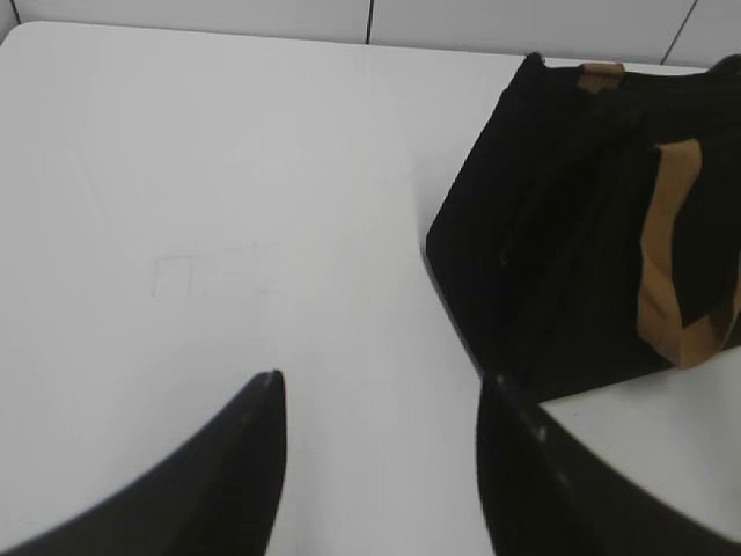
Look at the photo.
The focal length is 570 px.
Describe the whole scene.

A black fabric item that looks like a bag, with tan straps, lies on a white surface at the upper right. Two dark gripper fingers reach in from the bottom edge. The rest of the surface is mostly bare, with a few faint marks on the left.

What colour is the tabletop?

White

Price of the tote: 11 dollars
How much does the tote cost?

The tote costs 11 dollars.

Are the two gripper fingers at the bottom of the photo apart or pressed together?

The two gripper fingers are apart, with a wide gap between them.

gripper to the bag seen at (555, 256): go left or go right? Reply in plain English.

Measured against the claw, the bag seen at (555, 256) lies right.

